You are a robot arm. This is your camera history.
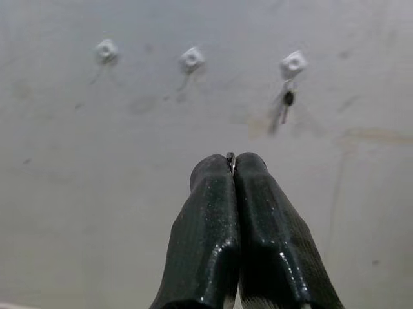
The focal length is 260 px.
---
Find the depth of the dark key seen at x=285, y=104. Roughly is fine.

About 601 mm

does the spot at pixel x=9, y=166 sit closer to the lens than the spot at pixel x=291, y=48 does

No

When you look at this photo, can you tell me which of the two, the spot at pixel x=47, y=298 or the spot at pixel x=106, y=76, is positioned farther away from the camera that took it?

The spot at pixel x=47, y=298

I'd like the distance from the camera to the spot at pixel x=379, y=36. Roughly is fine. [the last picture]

About 544 mm

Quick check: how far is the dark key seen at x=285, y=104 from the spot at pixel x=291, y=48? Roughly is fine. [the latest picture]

About 121 mm

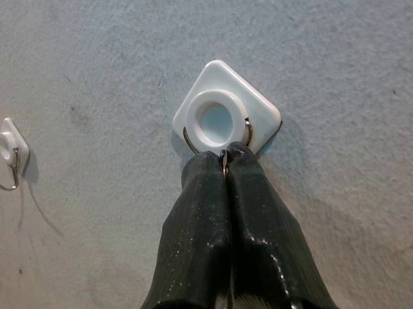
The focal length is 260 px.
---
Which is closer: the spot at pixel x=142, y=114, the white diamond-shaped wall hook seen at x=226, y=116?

The white diamond-shaped wall hook seen at x=226, y=116

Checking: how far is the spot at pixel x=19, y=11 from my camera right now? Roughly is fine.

About 198 mm

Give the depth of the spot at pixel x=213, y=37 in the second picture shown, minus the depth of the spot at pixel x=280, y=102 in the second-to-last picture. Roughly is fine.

-486 mm

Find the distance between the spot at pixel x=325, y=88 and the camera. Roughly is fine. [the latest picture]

About 96 mm

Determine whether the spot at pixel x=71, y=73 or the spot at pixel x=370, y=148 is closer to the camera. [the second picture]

The spot at pixel x=370, y=148

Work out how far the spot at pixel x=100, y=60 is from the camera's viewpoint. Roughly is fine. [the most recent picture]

About 164 mm

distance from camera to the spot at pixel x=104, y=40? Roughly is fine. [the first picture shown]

About 661 mm

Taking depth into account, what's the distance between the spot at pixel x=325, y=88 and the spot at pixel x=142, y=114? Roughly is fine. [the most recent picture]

About 101 mm

